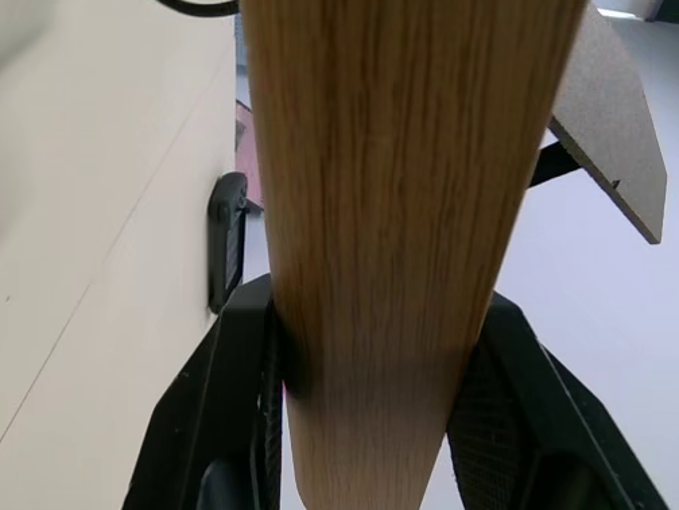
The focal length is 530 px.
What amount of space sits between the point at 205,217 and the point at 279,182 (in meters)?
0.598

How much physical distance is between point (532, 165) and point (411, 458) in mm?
60

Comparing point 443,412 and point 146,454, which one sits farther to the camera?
point 443,412

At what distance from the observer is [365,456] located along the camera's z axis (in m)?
0.097

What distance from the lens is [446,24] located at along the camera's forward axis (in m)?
0.052

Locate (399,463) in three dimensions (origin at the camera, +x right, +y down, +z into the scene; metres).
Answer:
(0.011, 0.038, 0.099)

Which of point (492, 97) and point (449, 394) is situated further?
point (449, 394)

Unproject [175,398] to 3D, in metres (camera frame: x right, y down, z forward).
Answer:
(-0.020, 0.017, 0.063)

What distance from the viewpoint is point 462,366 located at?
7.6 cm

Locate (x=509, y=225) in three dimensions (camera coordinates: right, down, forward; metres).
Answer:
(0.020, -0.003, 0.063)

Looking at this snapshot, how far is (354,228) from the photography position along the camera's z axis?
0.203 ft

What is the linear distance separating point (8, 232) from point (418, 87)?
23.6 centimetres

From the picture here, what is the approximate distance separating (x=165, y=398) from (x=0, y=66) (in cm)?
21.2

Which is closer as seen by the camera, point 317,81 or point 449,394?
point 317,81

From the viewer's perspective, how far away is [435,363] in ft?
0.248

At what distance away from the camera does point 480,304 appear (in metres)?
0.069

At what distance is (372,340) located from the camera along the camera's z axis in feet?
0.238

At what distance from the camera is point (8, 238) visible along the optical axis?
23.0cm

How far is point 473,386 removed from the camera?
0.076 meters
